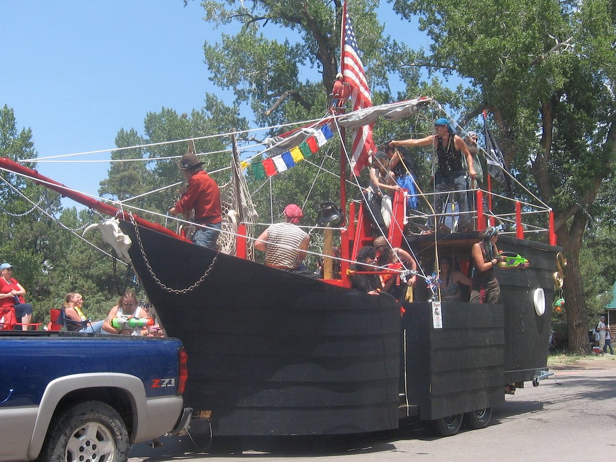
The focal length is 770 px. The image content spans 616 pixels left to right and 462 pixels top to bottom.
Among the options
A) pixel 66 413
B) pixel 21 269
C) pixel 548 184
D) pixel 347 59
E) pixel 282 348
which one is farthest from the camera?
pixel 21 269

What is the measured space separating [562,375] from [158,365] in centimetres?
1533

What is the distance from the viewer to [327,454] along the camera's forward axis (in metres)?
8.13

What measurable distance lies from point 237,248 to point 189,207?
0.68 meters

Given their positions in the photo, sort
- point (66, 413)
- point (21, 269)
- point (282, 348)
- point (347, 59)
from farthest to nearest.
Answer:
point (21, 269) → point (347, 59) → point (282, 348) → point (66, 413)

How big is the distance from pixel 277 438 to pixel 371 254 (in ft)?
7.88

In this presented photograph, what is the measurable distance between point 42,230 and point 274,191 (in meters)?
36.8

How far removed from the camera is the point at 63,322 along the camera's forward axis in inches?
438

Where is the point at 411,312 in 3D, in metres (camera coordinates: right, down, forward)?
(1.16, 0.91, 8.60)

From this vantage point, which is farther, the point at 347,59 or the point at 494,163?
the point at 494,163

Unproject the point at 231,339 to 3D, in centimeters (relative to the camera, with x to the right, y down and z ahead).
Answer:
(-75, 107, 759)

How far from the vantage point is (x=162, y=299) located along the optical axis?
7557 mm

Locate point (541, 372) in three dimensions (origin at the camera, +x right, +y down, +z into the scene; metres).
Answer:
(3.47, 2.09, 11.51)

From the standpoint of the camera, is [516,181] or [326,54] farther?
[326,54]

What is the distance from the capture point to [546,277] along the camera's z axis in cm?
1177

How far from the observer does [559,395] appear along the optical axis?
45.7ft

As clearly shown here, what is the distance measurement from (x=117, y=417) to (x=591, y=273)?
145ft

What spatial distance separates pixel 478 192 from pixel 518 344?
91.9 inches

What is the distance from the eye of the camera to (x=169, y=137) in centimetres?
5890

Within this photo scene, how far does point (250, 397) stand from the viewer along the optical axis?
24.9 ft

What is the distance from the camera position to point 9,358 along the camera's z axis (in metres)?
5.54

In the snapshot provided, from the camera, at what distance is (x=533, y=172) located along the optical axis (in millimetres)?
26403

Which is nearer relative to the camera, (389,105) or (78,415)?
(78,415)
